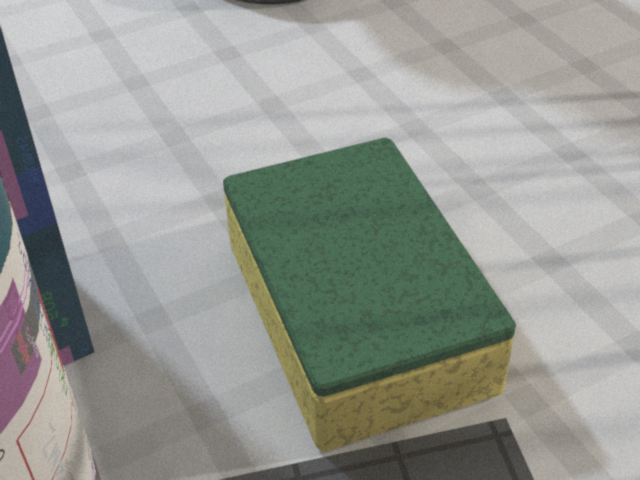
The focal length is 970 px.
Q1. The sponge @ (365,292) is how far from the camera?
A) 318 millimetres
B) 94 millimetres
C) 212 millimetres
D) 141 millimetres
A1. A

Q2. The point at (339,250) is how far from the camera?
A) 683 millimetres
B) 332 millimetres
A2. B

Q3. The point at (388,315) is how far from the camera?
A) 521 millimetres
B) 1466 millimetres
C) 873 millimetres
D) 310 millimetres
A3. D

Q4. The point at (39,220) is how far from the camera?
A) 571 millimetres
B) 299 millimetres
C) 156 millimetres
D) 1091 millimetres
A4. B

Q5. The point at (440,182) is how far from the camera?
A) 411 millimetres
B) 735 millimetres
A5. A

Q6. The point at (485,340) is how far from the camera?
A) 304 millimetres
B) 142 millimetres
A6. A

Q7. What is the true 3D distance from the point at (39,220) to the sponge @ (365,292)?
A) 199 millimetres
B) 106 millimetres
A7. B

